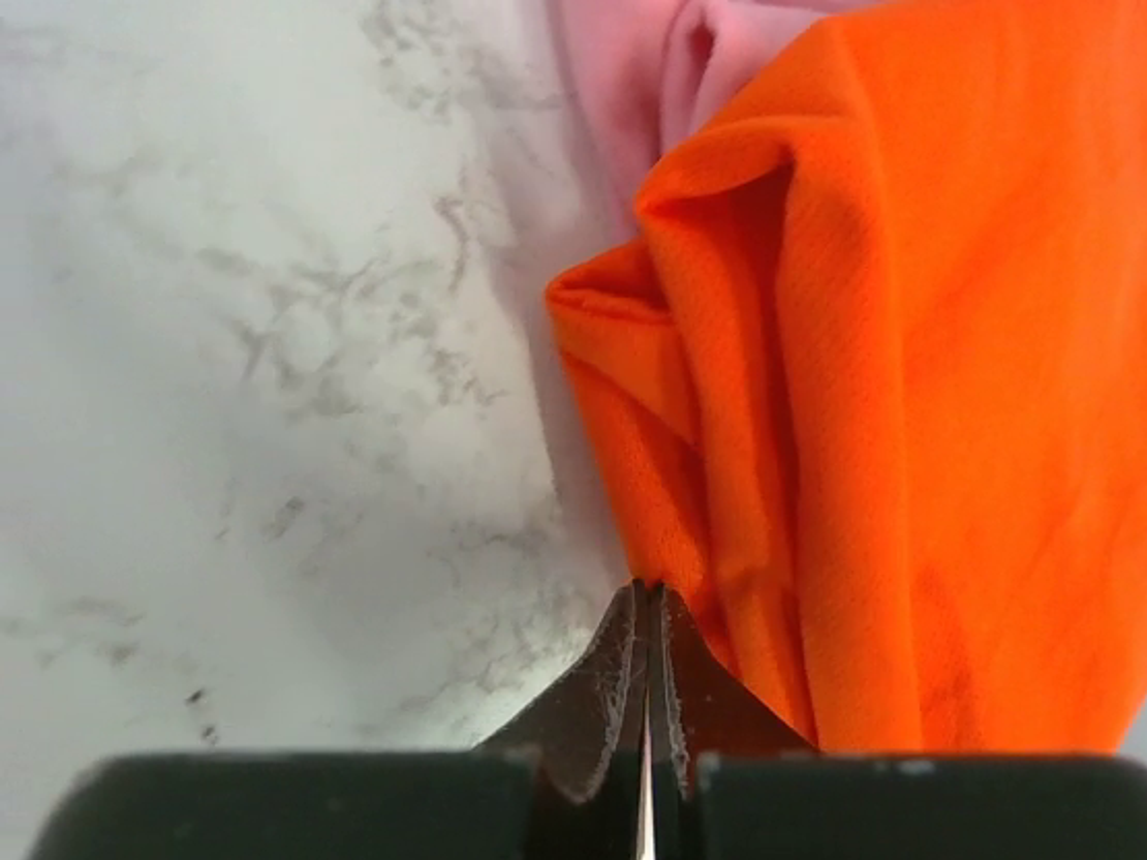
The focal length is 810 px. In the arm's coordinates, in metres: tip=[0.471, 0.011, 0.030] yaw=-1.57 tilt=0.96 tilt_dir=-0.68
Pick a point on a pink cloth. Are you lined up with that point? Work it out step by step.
Pink cloth: at (654, 63)
Going straight down, the gripper lands at: (598, 594)
Gap right in the picture ≈ -0.003 m
Gap up in the picture ≈ 0.091 m
Picture right, in the arm's axes = (cos(yaw), sin(yaw)) = (cos(-1.57), sin(-1.57)) = (0.001, -1.000)
Picture up, in the arm's axes = (-sin(yaw), cos(yaw)) = (1.000, 0.001)
Move = gap right × picture right + gap up × picture up = -0.003 × (0.001, -1.000) + 0.091 × (1.000, 0.001) = (0.091, 0.003) m
New position = tip + move = (0.471, 0.011) + (0.091, 0.003) = (0.562, 0.014) m
Distance to move = √(0.091² + 0.003²) = 0.091 m
Lined up (within 0.02 m)? 0.091 ≥ 0.02, so no
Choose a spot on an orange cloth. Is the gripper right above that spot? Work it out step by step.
Orange cloth: at (924, 362)
Going straight down, the gripper lands at: (598, 594)
Gap right in the picture ≈ 0.046 m
Gap up in the picture ≈ 0.044 m
Picture right, in the arm's axes = (cos(yaw), sin(yaw)) = (cos(-1.57), sin(-1.57)) = (0.001, -1.000)
Picture up, in the arm's axes = (-sin(yaw), cos(yaw)) = (1.000, 0.001)
Move = gap right × picture right + gap up × picture up = 0.046 × (0.001, -1.000) + 0.044 × (1.000, 0.001) = (0.044, -0.046) m
New position = tip + move = (0.471, 0.011) + (0.044, -0.046) = (0.515, -0.035) m
Distance to move = √(0.044² + (-0.046)²) = 0.064 m
Lined up (within 0.02 m)? 0.064 ≥ 0.02, so no
